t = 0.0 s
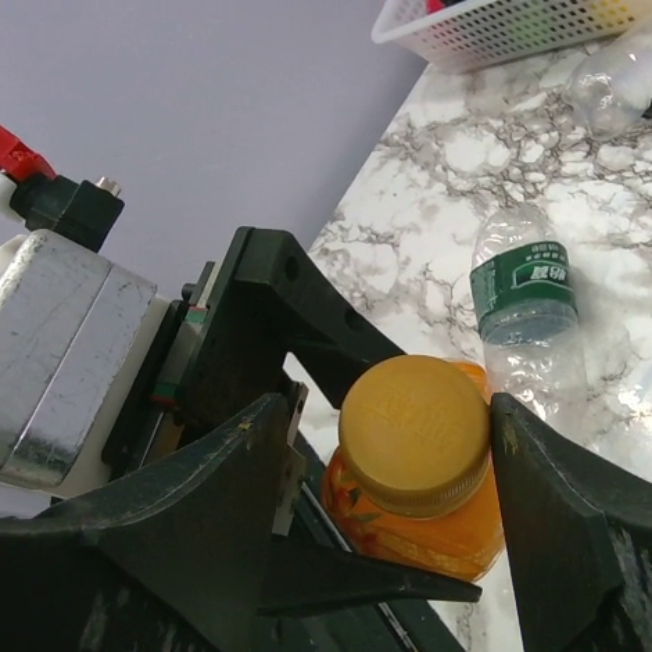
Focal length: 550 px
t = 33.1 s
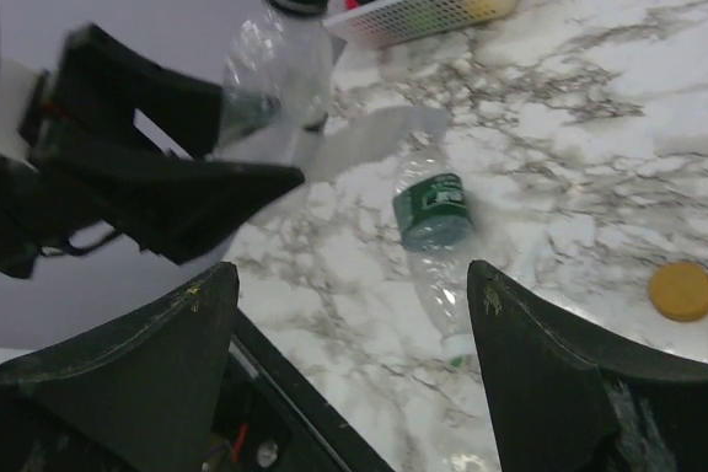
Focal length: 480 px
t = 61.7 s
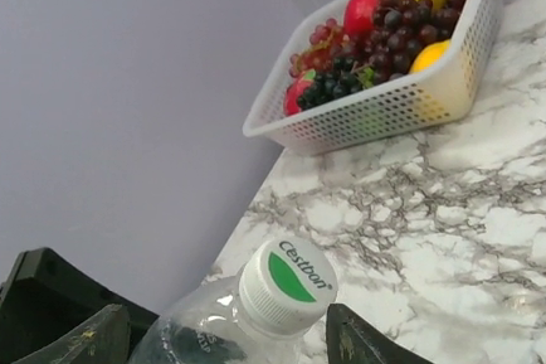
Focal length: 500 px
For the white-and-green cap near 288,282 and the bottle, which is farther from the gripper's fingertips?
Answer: bottle
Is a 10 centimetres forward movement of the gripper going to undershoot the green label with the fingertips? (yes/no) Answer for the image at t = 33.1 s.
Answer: Yes
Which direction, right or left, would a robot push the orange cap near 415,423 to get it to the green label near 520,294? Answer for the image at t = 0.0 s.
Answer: right
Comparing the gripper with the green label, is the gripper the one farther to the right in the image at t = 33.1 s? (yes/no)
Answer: No
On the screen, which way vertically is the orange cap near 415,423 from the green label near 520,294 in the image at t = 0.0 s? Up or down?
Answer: down
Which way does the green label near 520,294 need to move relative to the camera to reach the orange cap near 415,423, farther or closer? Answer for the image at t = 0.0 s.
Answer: closer
